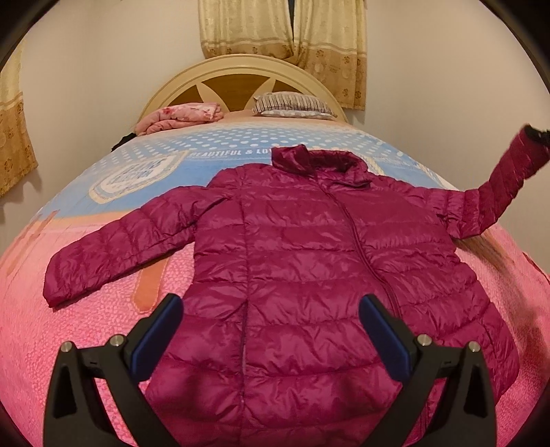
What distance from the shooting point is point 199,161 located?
55.7 centimetres

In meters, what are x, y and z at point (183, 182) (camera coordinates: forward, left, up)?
(0.448, 0.198, 0.118)

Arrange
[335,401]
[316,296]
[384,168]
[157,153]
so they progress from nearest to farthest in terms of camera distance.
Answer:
[335,401], [316,296], [384,168], [157,153]

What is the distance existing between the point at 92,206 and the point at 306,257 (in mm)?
518

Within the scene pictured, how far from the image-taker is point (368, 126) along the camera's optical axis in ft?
5.558

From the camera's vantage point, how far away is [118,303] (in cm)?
19.6

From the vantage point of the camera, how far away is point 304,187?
39.7 centimetres

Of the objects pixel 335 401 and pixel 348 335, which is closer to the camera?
pixel 335 401

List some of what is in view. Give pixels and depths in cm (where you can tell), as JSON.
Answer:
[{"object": "arched headboard", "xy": [241, 69], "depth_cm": 131.6}, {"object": "folded pink blanket", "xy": [182, 115], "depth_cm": 108.2}, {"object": "magenta quilted puffer jacket", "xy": [309, 261], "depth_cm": 22.9}, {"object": "bed", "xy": [86, 344]}, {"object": "striped pillow", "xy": [292, 105], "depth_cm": 131.8}]

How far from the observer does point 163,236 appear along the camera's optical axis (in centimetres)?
27.7

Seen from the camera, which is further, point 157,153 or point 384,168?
point 157,153

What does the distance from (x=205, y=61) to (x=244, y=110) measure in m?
0.582

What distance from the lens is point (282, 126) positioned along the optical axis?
1.011 m

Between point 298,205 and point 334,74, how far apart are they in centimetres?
178.9

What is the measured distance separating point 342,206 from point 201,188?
0.829 ft

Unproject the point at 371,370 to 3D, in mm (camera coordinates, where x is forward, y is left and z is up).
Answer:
(135, -88, -117)

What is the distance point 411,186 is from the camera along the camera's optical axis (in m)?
0.395

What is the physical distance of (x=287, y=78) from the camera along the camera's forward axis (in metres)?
1.391
